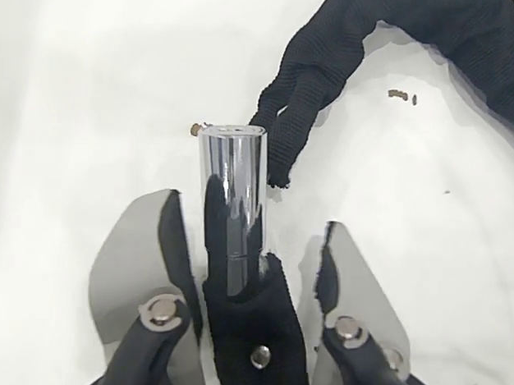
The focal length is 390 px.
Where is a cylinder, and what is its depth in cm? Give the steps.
Position in the image: (231, 151)
Opposite edges: (232, 126), (232, 297)
Size in pixels = 297 - 126 = 171 px
Actual size ≈ 4.8 cm
Distance = focal length * actual size / size in pixels = 390 * 4.8 / 171 = 10.9 cm
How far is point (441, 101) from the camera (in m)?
0.155
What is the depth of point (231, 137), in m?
0.102
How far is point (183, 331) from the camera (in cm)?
8.4
